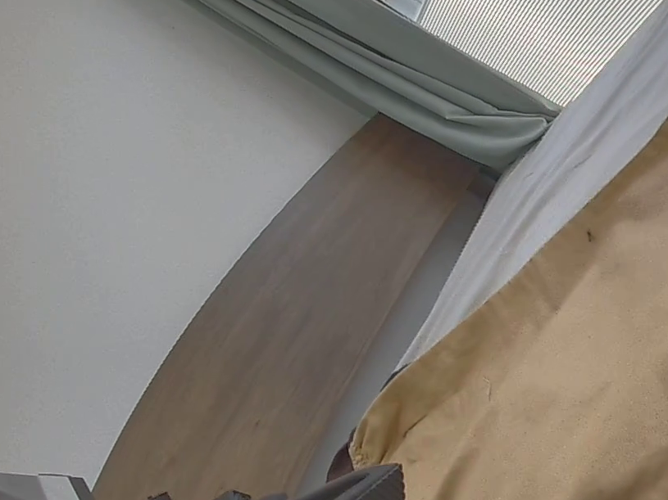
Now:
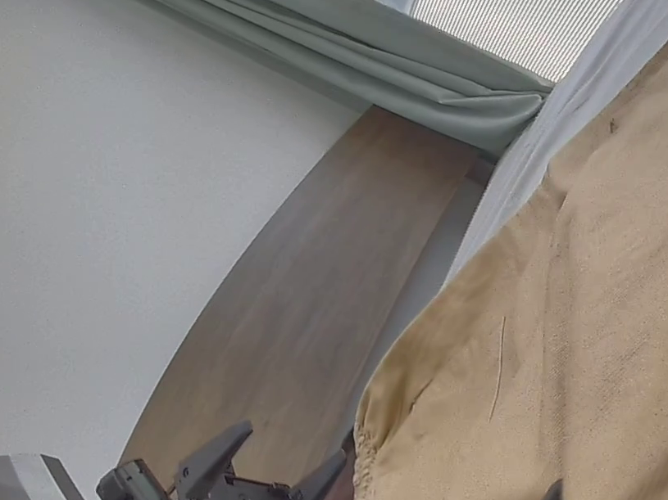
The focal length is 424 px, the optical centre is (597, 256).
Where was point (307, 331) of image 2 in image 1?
[302, 336]
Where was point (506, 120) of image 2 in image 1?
[509, 141]
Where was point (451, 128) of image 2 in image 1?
[455, 143]
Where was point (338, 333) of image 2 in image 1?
[331, 340]
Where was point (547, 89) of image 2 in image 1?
[551, 115]
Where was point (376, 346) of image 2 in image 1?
[367, 355]
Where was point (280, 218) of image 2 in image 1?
[282, 220]
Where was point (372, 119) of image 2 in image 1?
[378, 125]
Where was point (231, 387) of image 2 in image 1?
[225, 386]
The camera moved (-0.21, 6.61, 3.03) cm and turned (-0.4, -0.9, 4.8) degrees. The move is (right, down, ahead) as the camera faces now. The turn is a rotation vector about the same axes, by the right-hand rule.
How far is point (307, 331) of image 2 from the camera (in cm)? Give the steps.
Same point in image 1: (302, 336)
Lens distortion: too large to triangulate
Estimated depth ≈ 82.7 cm
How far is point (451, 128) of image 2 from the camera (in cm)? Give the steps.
Same point in image 1: (455, 143)
Lens distortion: too large to triangulate
Estimated depth ≈ 115.6 cm
